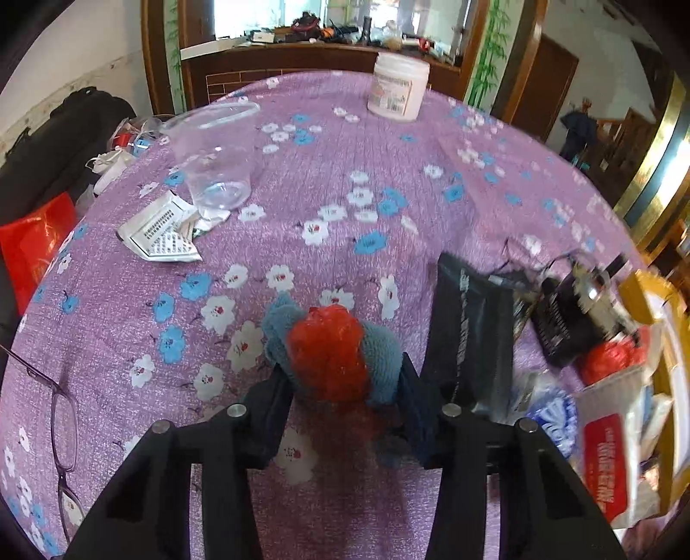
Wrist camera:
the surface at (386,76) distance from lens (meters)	0.299
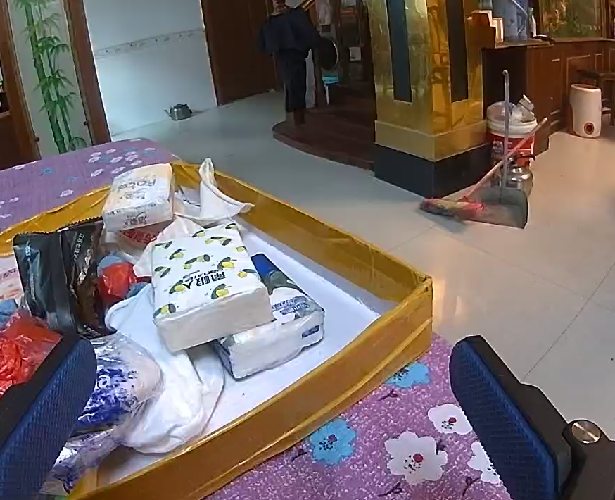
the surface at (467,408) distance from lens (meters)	0.099
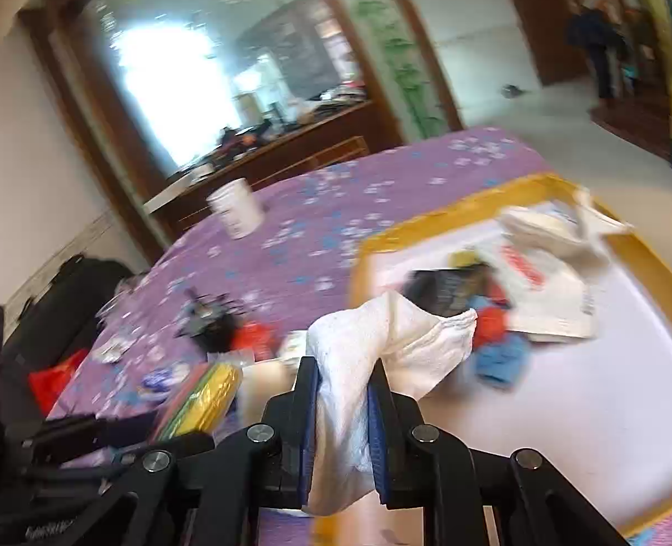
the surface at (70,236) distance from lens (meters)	1.502
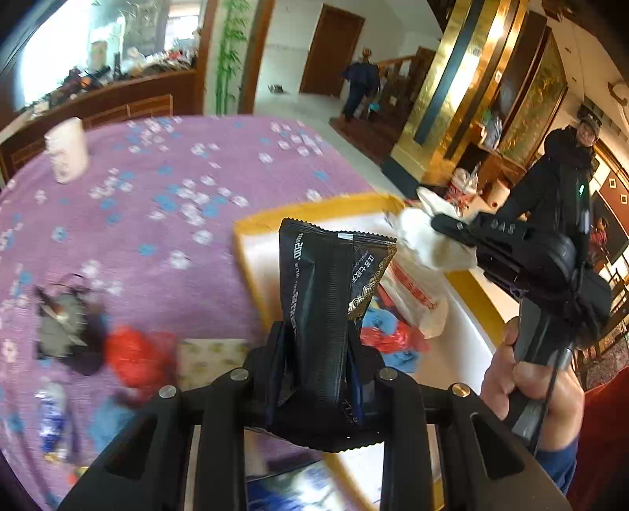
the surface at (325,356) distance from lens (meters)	0.089
